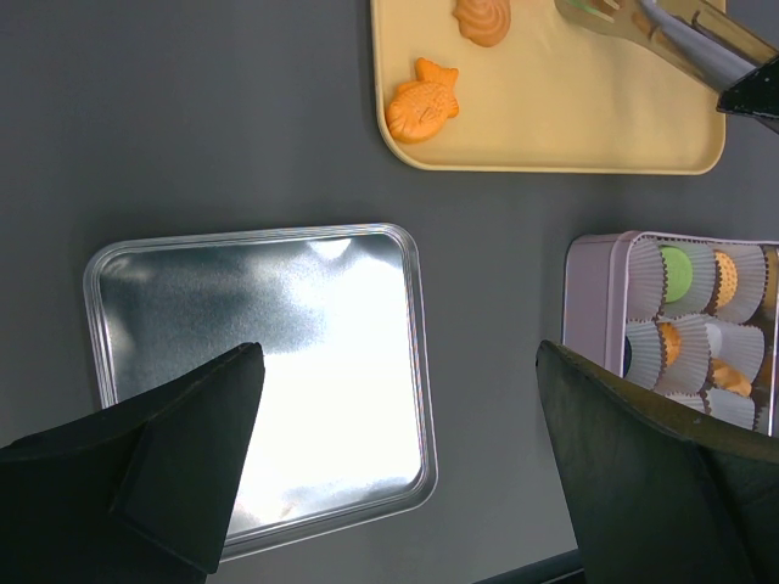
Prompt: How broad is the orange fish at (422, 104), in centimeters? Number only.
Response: 3.8

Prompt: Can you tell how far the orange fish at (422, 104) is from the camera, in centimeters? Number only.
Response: 28.8

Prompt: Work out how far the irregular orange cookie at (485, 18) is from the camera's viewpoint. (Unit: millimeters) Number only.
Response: 306

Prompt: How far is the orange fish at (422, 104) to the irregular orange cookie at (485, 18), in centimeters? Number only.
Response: 7.8

